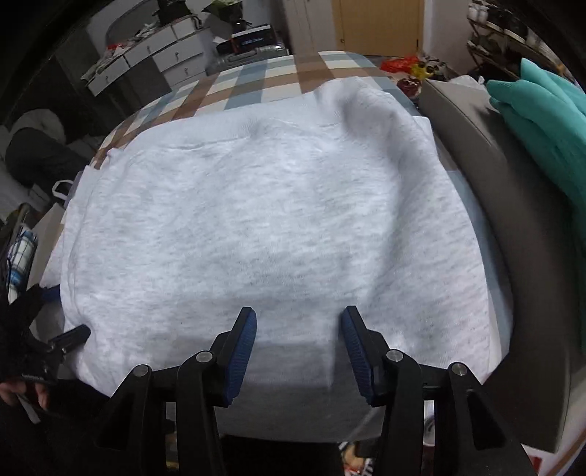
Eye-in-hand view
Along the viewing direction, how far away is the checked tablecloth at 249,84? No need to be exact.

About 31 cm

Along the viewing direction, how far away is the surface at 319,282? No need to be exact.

About 13 cm

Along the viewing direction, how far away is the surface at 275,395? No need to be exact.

About 10 cm

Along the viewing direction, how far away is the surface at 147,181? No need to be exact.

About 16 cm

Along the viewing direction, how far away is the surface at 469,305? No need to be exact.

About 10 cm

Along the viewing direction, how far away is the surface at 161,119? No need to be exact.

About 33 cm

